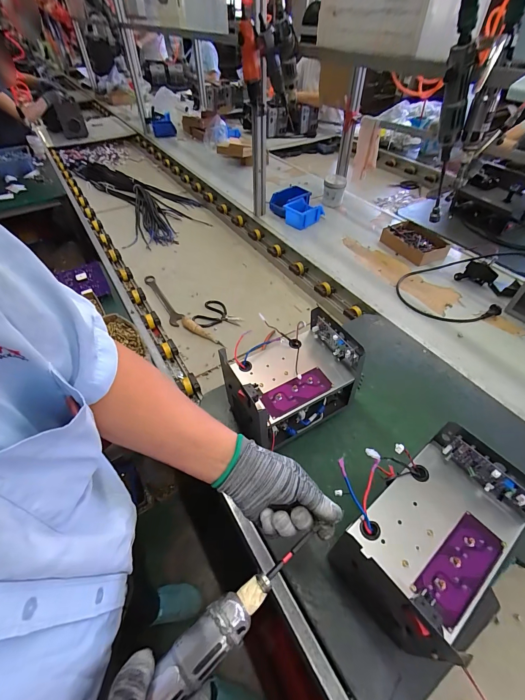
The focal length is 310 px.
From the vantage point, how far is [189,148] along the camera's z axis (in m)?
2.049

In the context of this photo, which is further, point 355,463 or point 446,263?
point 446,263

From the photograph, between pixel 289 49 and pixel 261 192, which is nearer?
pixel 289 49

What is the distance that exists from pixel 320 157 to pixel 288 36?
1427 millimetres

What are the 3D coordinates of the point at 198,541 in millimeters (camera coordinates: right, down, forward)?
(-254, 755, 1233)

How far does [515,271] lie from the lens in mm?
1016

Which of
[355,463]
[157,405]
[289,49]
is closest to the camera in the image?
[157,405]

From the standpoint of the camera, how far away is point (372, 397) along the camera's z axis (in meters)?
0.730

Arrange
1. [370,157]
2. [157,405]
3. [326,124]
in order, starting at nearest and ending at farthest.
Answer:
[157,405] → [370,157] → [326,124]

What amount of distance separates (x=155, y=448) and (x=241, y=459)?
10.0 centimetres

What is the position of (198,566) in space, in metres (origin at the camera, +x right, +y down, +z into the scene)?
(-0.244, 0.823, 1.189)

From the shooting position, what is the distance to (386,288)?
3.362ft

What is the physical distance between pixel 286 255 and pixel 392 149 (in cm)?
165.1

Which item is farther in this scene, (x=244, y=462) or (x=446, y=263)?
(x=446, y=263)

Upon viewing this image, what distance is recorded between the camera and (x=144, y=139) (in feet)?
7.071

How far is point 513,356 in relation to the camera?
2.718 ft

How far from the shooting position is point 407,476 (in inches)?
18.50

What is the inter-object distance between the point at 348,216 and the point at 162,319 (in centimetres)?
93.0

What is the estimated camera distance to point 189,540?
48.42 inches

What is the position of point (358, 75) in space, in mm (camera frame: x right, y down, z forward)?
(345, -987, 1125)

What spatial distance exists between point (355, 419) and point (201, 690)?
48.9 cm

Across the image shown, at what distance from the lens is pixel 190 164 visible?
1.782m

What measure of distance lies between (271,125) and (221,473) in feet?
8.875
